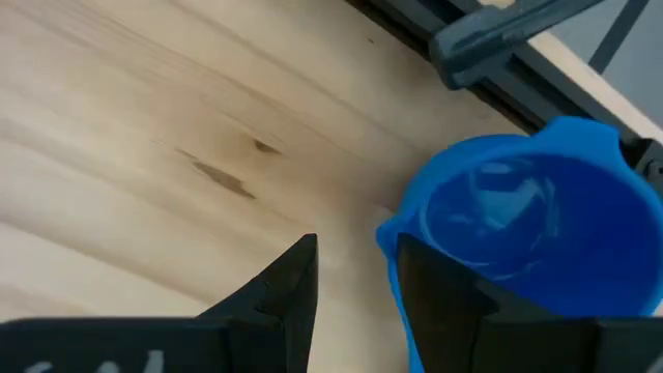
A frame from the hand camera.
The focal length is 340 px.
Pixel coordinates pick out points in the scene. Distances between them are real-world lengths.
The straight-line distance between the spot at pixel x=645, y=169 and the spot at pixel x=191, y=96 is 19.2 cm.
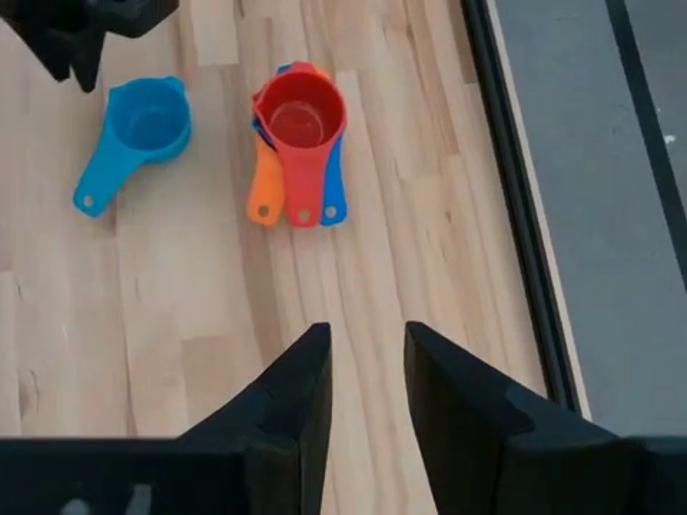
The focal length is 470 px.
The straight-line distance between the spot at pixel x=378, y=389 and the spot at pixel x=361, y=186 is 19.9 cm.
